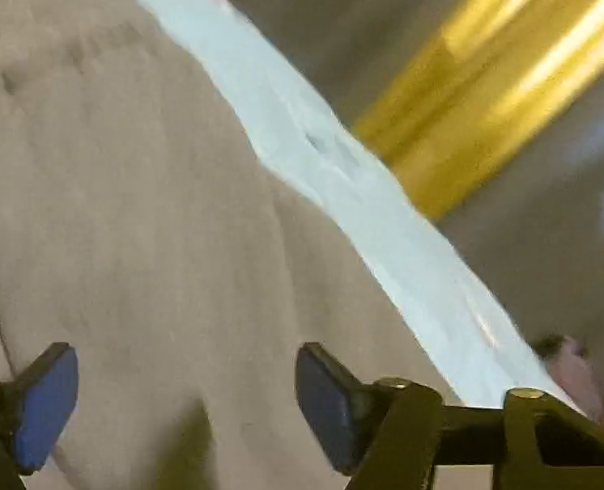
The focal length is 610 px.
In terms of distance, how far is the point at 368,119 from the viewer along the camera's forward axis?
121.2 cm

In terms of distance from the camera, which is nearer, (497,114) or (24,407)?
(24,407)

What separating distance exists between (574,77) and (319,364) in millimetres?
1100

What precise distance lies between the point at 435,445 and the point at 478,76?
112.8 cm

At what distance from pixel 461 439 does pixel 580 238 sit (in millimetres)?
1249

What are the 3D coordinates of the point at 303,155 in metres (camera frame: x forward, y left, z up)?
(0.429, -0.001, 0.064)

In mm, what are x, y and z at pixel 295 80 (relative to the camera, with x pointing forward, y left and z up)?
(519, 3, 144)

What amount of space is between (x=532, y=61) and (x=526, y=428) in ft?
3.697

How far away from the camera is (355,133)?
122.5 centimetres

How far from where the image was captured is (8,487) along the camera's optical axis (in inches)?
2.58

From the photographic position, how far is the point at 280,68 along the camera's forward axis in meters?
0.507

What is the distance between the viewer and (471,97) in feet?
3.689

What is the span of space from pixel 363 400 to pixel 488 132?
1120 millimetres

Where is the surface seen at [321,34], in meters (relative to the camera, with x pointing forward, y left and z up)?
(1.113, -0.046, 0.402)

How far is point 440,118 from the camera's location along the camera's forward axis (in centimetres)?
115.2

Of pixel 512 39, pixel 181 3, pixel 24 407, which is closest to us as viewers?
pixel 24 407

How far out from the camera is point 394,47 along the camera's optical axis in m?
1.126

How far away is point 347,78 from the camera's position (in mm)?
1170

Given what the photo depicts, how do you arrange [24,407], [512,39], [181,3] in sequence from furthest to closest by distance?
1. [512,39]
2. [181,3]
3. [24,407]

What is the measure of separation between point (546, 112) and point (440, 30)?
0.848 ft

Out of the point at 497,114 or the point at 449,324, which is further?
the point at 497,114

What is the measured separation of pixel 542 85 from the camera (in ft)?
3.534

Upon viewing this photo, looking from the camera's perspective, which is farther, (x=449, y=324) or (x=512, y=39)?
(x=512, y=39)
